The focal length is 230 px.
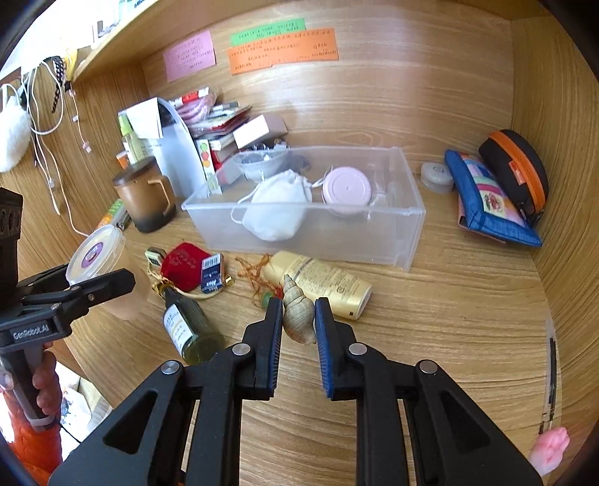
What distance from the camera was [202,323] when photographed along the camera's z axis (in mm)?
165

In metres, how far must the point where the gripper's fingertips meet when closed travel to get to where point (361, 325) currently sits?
0.088

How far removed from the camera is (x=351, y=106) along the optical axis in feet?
1.099

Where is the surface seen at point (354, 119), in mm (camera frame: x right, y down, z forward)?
(102, -226, 349)

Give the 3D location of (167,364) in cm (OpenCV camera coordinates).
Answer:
(-4.4, 4.0, 6.4)

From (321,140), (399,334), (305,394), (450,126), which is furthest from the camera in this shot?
(321,140)

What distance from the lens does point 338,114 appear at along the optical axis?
1.160 feet

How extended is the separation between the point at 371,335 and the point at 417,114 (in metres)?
0.352

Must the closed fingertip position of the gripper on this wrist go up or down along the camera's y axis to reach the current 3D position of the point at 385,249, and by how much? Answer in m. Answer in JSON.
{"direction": "up", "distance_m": 0.036}

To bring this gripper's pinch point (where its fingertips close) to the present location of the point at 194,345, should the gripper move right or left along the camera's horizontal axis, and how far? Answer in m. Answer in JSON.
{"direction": "left", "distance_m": 0.076}

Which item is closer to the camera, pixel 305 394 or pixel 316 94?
pixel 305 394

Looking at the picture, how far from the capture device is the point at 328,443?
0.392 ft

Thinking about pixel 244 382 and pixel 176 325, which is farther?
pixel 176 325

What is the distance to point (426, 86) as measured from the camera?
0.261m

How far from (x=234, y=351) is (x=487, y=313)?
0.234m

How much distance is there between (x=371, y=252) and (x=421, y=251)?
2.81 inches

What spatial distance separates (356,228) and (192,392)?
18.4 cm

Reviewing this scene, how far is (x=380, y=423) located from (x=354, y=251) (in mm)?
196

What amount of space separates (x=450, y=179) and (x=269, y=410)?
396 mm

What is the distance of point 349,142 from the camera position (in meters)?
0.383

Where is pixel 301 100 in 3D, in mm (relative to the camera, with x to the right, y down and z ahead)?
(11, -268, 354)

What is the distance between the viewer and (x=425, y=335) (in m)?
0.169

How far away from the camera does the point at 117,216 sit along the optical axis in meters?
0.369

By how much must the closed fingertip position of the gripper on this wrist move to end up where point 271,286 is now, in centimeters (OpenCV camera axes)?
(-2.4, -0.1, 8.6)

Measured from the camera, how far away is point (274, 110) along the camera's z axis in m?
0.383

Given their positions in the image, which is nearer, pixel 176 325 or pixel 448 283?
pixel 176 325

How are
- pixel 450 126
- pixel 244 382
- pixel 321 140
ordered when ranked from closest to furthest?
pixel 244 382 < pixel 450 126 < pixel 321 140
